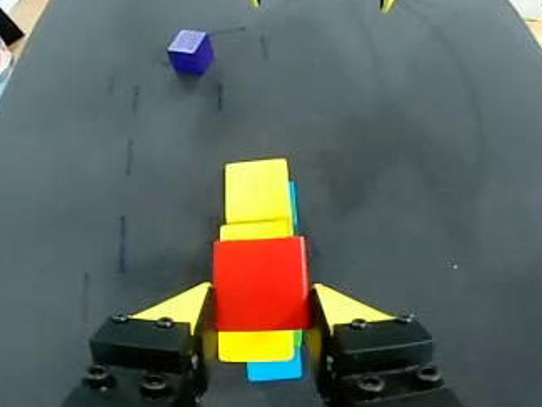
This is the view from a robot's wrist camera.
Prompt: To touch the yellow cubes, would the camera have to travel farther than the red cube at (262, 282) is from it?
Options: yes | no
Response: yes

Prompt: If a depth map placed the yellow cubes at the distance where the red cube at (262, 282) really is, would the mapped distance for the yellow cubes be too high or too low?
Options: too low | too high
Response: too low

